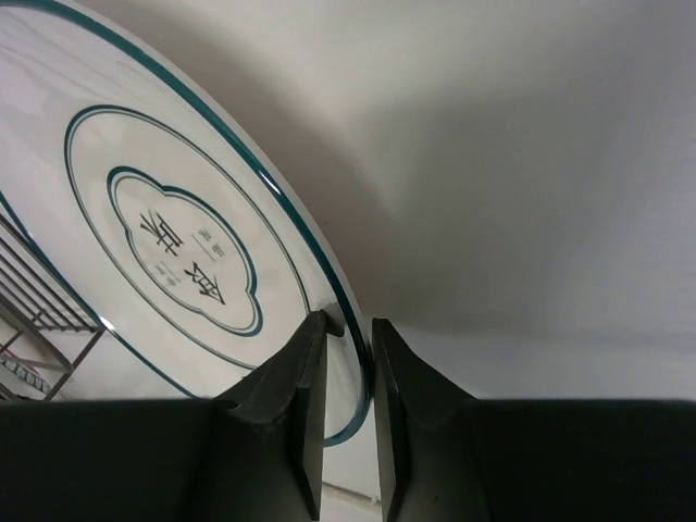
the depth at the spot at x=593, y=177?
8.9 cm
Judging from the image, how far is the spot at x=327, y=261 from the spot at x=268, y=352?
8.9 cm
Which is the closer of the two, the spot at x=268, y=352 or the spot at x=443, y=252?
The spot at x=443, y=252
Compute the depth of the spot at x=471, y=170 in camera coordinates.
10.1 cm
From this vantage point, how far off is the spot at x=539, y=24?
7.7 cm
